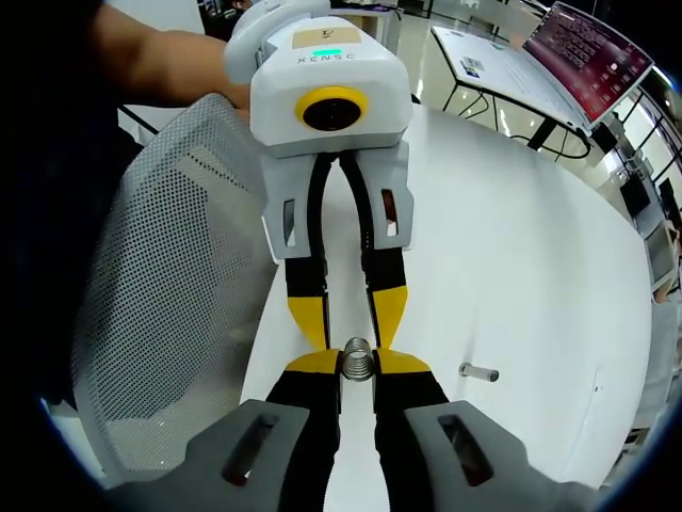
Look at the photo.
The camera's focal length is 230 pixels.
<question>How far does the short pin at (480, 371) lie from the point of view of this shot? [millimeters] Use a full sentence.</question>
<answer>The z-distance from the camera to the short pin at (480, 371) is 167 millimeters.</answer>
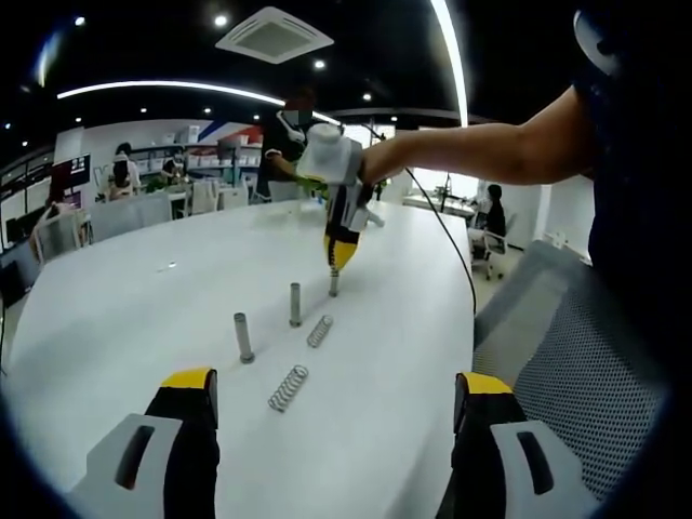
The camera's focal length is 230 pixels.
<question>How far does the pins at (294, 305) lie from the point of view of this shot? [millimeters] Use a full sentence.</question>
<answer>The z-distance from the camera to the pins at (294, 305) is 277 millimeters.</answer>
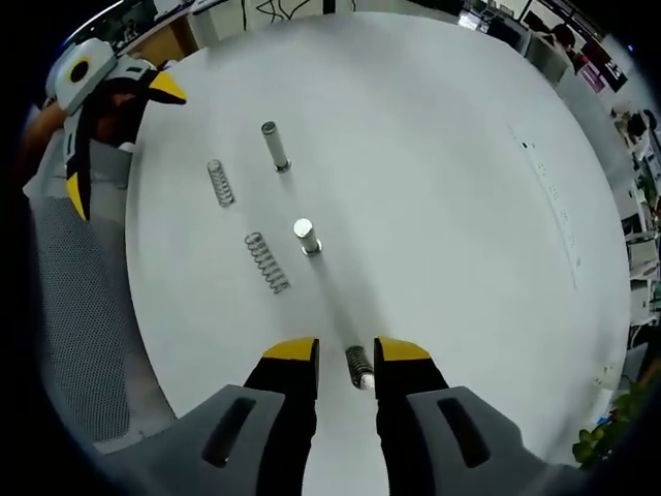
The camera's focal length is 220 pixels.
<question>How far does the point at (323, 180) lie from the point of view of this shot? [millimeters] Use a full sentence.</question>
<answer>The z-distance from the camera to the point at (323, 180) is 197 millimeters.</answer>
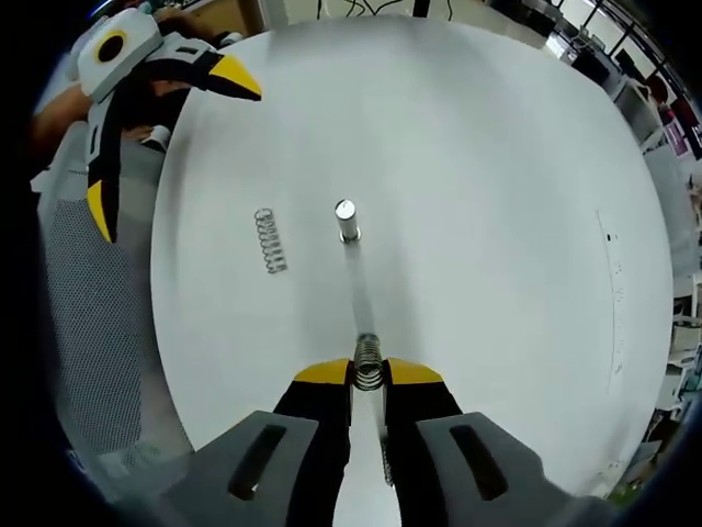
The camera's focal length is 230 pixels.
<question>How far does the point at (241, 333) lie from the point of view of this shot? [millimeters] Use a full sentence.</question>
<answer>The z-distance from the camera to the point at (241, 333) is 168 millimeters.</answer>
